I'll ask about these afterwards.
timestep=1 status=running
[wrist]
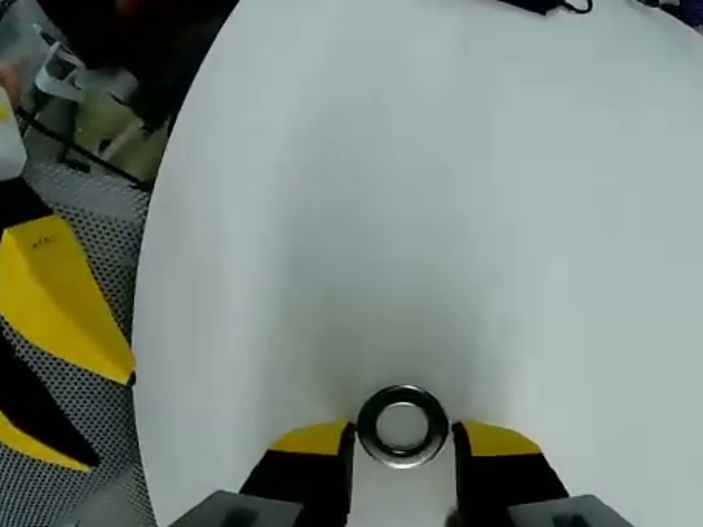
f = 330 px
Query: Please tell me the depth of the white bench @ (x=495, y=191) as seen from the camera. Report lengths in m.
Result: roughly 0.128 meters
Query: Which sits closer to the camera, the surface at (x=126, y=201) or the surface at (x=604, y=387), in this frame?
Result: the surface at (x=604, y=387)
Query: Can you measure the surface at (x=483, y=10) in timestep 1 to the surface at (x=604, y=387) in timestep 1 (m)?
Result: roughly 0.229 meters
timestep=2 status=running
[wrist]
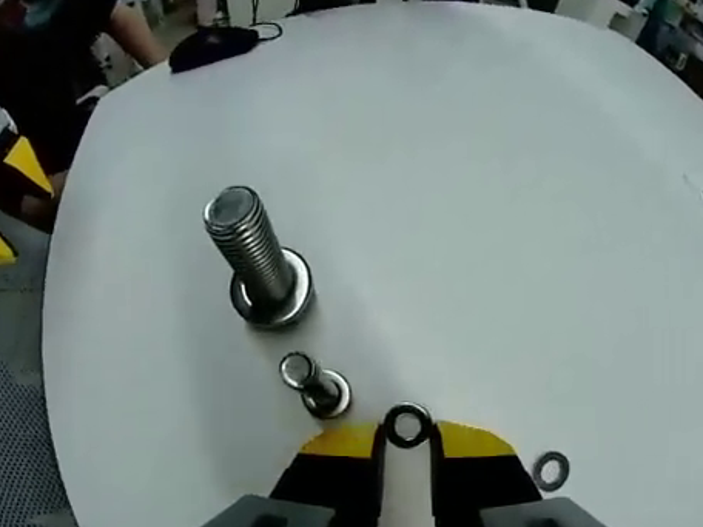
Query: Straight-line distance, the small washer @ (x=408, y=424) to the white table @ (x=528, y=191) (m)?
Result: roughly 0.153 meters
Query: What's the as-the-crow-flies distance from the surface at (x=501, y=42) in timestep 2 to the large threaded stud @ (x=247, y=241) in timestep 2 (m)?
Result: roughly 0.411 meters
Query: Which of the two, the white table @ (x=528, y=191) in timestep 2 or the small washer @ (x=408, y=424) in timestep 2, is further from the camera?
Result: the white table
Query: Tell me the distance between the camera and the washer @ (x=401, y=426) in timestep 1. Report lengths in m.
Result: roughly 0.118 meters
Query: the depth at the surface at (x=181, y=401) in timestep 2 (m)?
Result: roughly 0.127 meters
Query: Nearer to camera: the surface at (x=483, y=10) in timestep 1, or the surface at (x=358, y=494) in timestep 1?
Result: the surface at (x=358, y=494) in timestep 1
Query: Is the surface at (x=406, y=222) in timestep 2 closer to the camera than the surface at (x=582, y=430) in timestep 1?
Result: no
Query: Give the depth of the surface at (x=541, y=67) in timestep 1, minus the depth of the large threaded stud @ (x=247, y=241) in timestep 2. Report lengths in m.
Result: 0.040 meters
